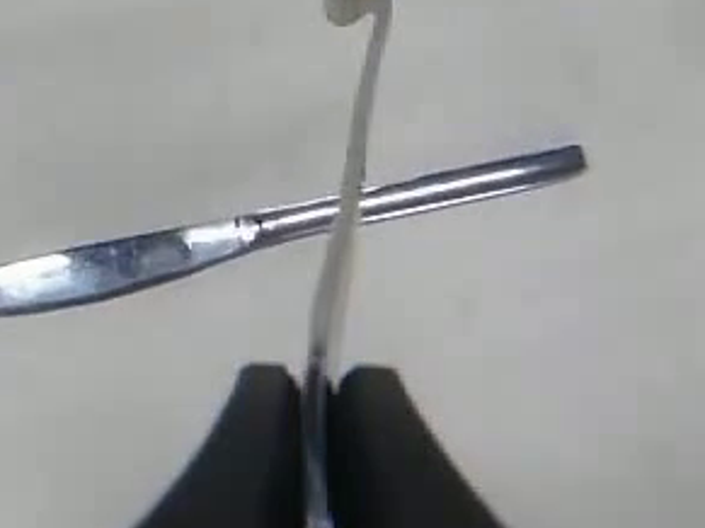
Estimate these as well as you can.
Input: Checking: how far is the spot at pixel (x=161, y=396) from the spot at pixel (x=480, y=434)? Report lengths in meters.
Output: 0.099 meters
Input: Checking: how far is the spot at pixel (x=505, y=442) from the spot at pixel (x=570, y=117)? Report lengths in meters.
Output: 0.106 meters
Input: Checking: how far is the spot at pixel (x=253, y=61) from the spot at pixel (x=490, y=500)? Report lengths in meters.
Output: 0.156 meters
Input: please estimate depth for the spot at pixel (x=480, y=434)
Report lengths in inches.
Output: 14.9 inches
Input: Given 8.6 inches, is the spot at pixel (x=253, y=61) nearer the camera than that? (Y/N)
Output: N
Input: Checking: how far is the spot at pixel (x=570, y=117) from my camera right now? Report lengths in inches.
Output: 15.4 inches
